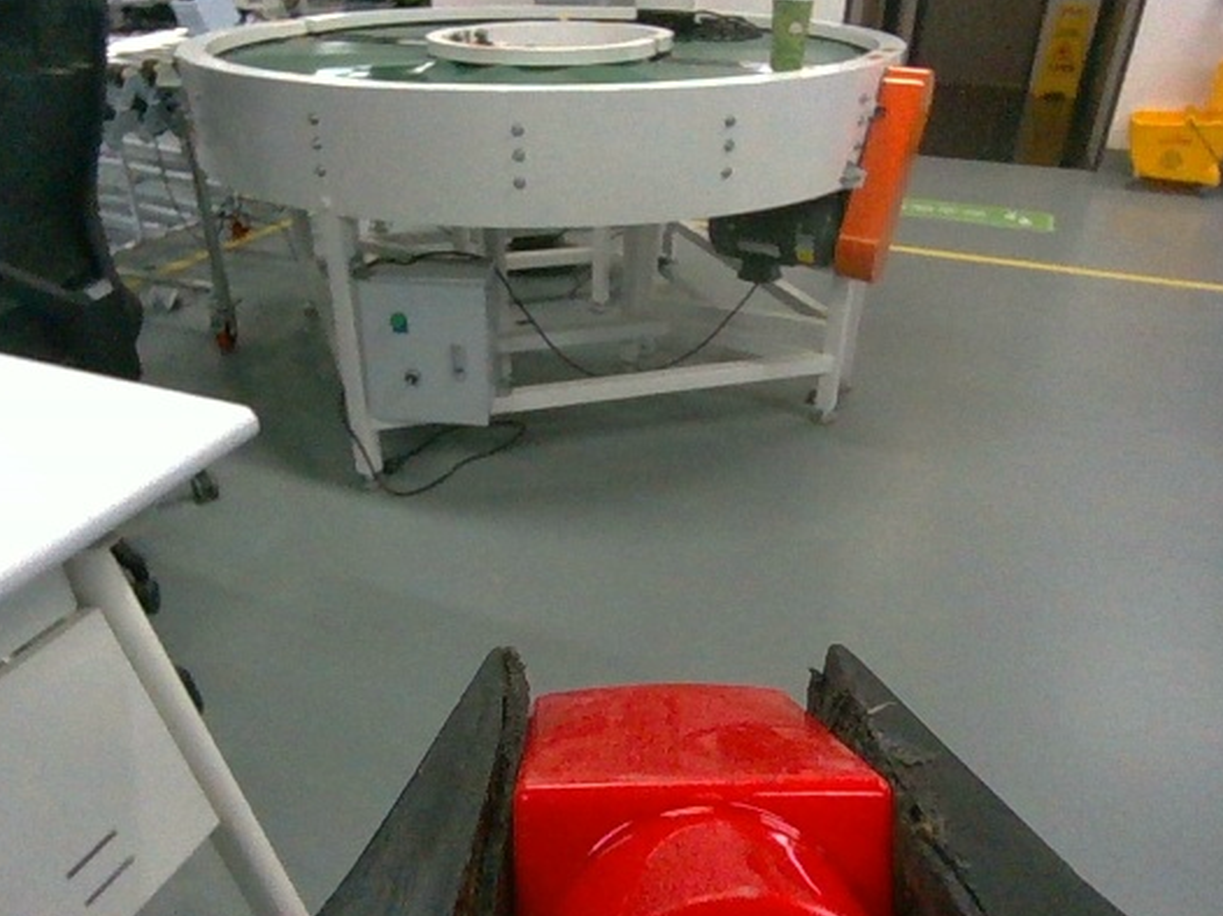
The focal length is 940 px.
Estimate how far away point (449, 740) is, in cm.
8.3
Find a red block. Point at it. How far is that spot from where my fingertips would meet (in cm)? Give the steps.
Where the fingertips would meet: pixel (661, 700), depth ≈ 10.1 cm
Red block: pixel (703, 838), depth ≈ 7.2 cm
Ahead = object depth − fingertip depth = 7.2 − 10.1 = -2.9 cm
Right of the fingertips ≈ 0.1 cm
Down from the fingertips ≈ 0.4 cm
Total distance = √(ahead² + right² + down²) = √((-2.9)² + 0.1² + 0.4²) = 2.9 cm
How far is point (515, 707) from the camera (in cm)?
10.0
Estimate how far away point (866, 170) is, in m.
1.933
